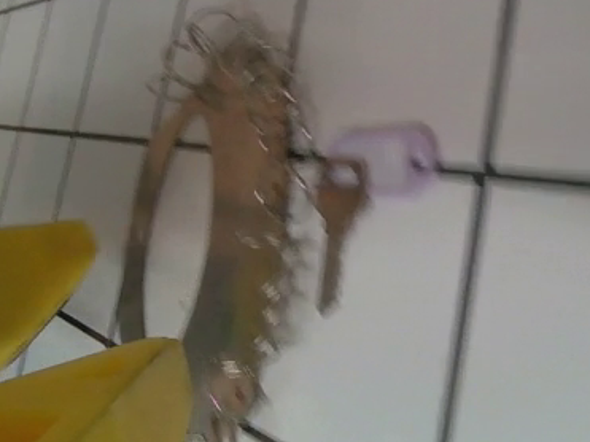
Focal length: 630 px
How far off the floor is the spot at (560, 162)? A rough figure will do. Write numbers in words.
zero centimetres
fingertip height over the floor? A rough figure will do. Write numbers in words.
eight centimetres
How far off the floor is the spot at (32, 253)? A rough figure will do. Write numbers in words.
six centimetres
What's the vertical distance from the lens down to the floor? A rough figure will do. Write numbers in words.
fifteen centimetres
